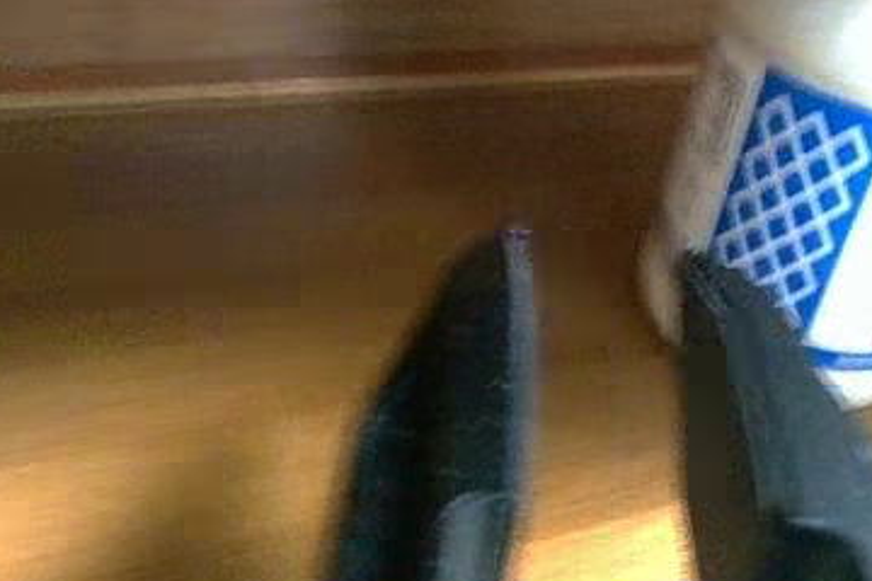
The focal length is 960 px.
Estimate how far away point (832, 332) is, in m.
0.160
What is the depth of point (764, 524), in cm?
7.5
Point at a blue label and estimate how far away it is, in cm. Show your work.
Location: (810, 153)
Edges: (732, 176), (851, 224)
Size in pixels = sqrt((851 - 732)^2 + (224 - 176)^2) = 128 px
Real size ≈ 2.0 cm
Distance = focal length * real size / size in pixels = 960 * 2.0 / 128 = 15.0 cm
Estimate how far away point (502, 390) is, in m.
0.082
